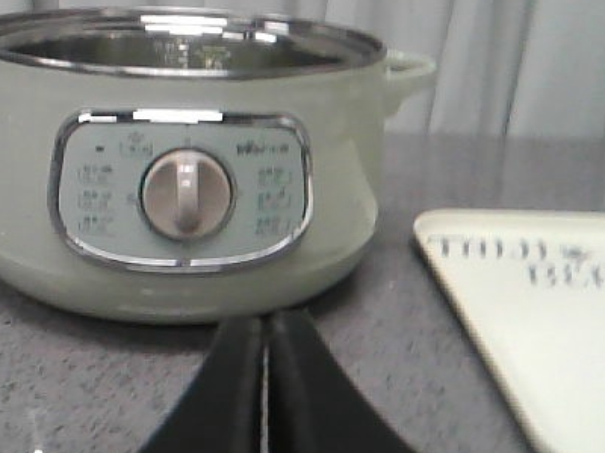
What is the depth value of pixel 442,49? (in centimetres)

78.3cm

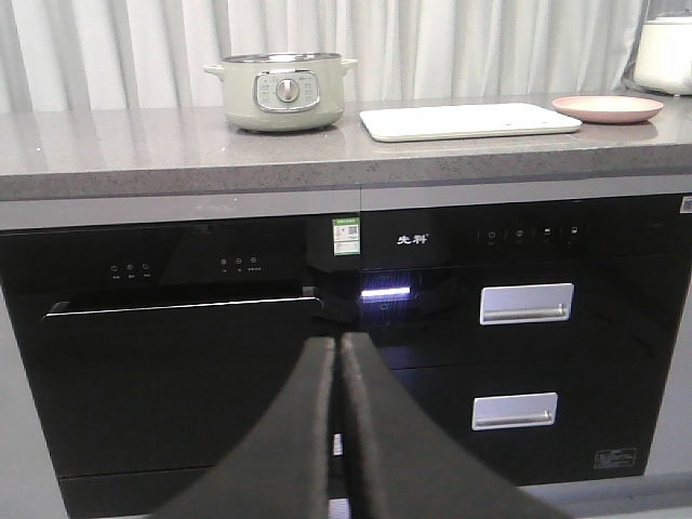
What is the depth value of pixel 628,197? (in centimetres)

89.6cm

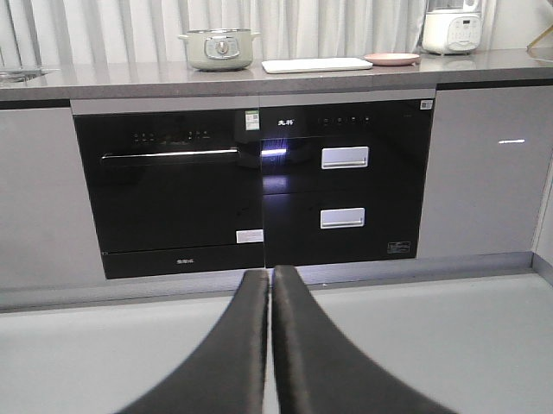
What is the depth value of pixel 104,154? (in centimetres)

139.8cm

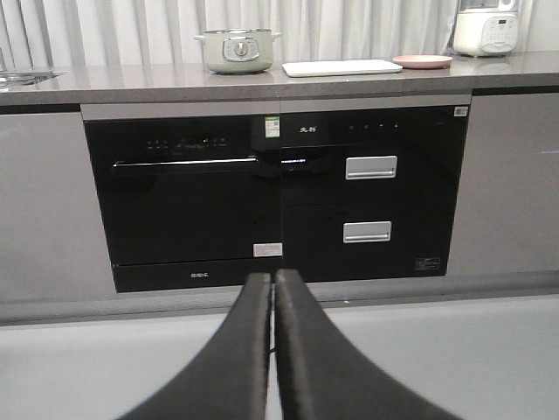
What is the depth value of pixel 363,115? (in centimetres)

133.9cm

